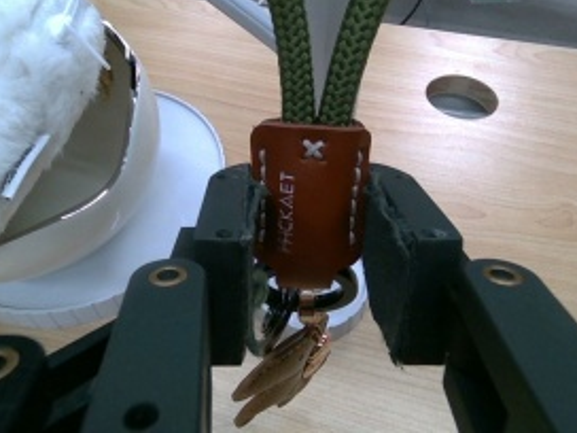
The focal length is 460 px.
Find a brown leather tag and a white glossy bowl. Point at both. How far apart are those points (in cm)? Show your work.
Brown leather tag: at (310, 158), depth ≈ 8.2 cm
White glossy bowl: at (75, 209), depth ≈ 18.1 cm
Offset in the image plane ≈ 8.5 cm
Depth offset = 18.1 − 8.2 = 9.9 cm
Distance = √(offset in the image plane² + depth offset²) = √(8.5² + 9.9²) = 13.0 cm
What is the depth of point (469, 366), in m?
0.069
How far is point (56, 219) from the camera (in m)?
0.176
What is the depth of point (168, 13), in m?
0.415
